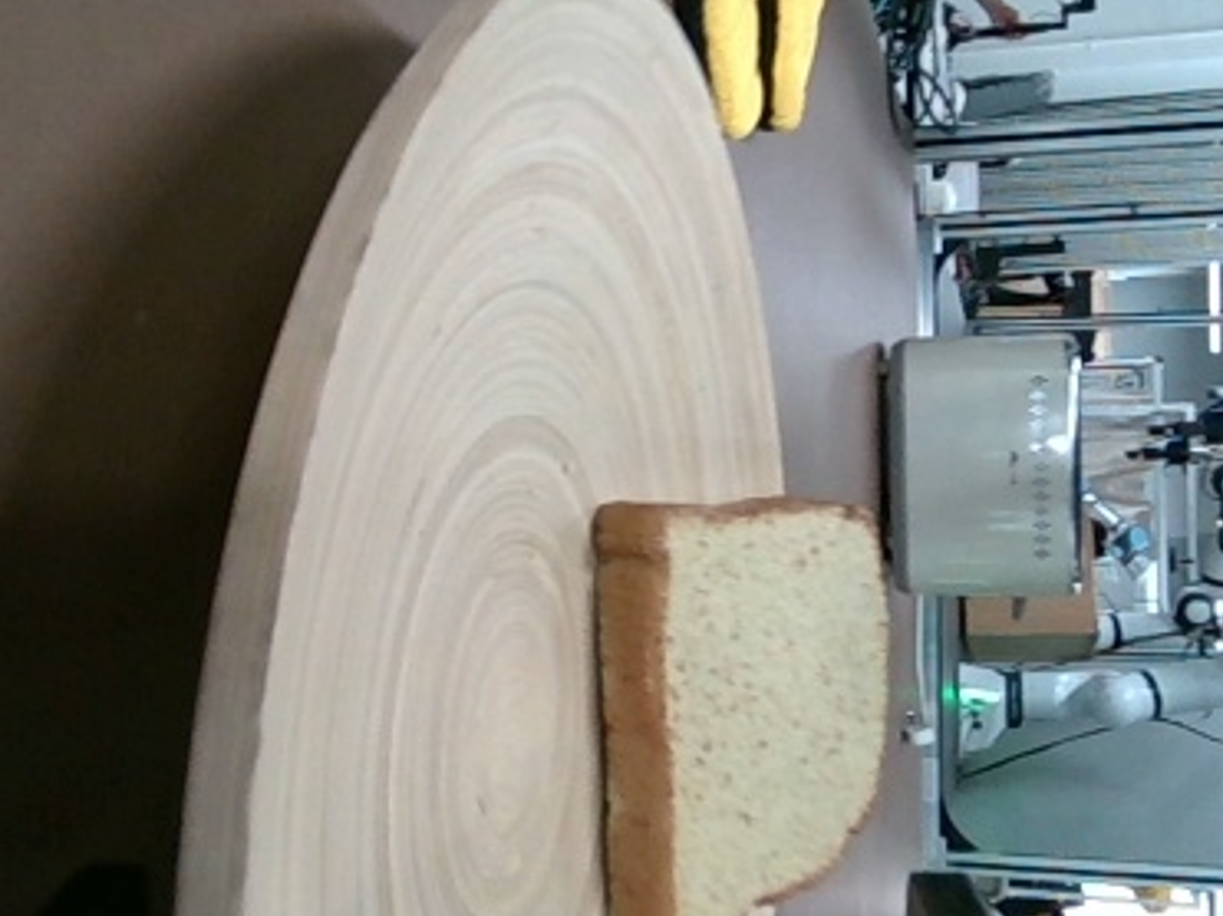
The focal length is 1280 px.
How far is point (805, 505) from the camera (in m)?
0.371
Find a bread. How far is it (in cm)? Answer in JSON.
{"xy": [749, 716], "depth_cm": 33.5}
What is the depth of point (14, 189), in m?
0.146
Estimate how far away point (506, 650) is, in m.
0.260
